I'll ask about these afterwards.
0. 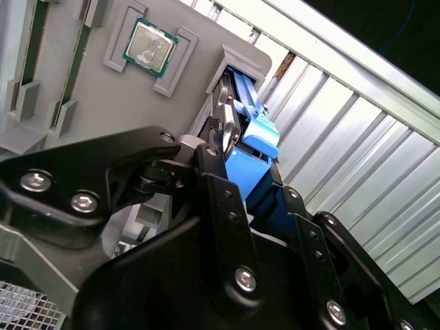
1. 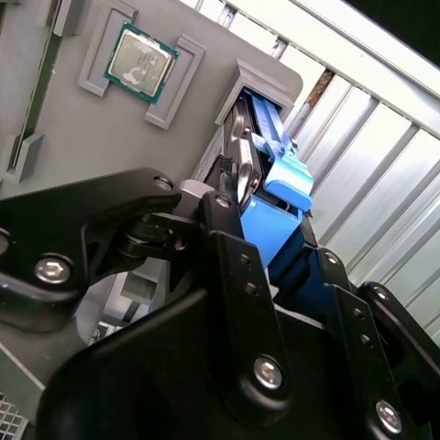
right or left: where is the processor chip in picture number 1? Left
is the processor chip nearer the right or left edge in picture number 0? Left
